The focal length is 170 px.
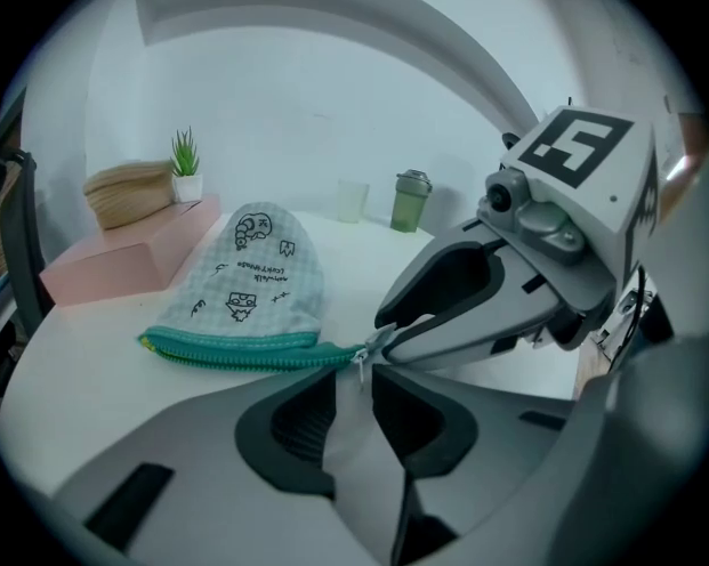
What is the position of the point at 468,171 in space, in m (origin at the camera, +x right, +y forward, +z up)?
(0.538, 0.639, 0.525)

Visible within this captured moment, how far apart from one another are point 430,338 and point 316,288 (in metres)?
0.111

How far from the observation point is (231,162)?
1.194 ft

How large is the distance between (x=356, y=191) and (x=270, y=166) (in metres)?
0.279

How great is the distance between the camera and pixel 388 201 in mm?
609

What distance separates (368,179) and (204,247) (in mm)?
520

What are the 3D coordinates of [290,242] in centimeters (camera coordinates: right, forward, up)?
(-6.7, 17.2, 4.3)

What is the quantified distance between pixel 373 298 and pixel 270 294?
0.343 ft

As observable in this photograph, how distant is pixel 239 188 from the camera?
0.414 m

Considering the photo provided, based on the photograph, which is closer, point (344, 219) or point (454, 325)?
point (454, 325)

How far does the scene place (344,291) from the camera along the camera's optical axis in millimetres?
188

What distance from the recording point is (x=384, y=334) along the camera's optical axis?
115 millimetres

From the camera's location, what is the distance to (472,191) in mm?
709

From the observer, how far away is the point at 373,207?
60.2 cm

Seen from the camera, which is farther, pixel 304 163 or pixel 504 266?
pixel 304 163

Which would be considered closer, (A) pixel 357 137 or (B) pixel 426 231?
(A) pixel 357 137

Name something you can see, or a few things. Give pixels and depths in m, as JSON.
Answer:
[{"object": "teal zipper", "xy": [247, 354], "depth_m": 0.092}, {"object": "pale checked pouch", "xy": [264, 276], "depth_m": 0.151}]

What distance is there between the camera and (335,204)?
0.547 meters
